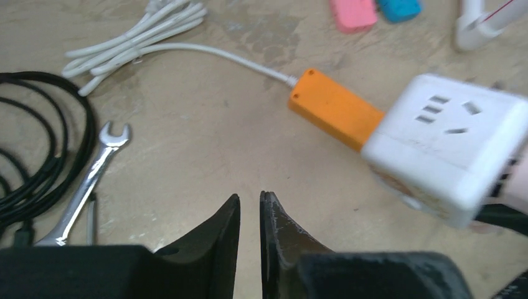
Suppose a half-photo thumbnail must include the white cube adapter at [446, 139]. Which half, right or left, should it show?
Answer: Right
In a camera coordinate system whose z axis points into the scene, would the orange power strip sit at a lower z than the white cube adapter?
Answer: No
